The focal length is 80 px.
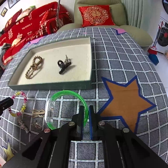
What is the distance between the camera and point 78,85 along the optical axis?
6.47 inches

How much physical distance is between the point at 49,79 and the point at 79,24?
907 millimetres

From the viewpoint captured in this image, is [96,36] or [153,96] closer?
[153,96]

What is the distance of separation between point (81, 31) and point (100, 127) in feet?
1.551

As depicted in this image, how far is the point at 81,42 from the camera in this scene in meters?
0.283

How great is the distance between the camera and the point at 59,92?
13.6 cm

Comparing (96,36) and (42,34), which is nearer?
(96,36)

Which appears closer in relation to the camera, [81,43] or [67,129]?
[67,129]

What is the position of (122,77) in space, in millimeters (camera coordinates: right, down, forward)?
(97, -17, 186)

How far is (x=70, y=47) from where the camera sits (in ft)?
0.942

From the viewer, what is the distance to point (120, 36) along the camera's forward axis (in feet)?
1.088

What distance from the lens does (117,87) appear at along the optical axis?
0.566ft

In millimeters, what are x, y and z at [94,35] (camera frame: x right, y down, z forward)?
(49, -237, 337)

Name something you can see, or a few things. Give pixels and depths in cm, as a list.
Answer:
- shallow cream-lined tray (51,86): 16.9 cm
- beige hair clip (38,113): 15.7 cm

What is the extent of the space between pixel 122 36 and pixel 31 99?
47.5 centimetres

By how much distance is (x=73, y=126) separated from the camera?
2.71 inches

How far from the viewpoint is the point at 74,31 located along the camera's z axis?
405 mm

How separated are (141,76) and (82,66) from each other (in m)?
0.173
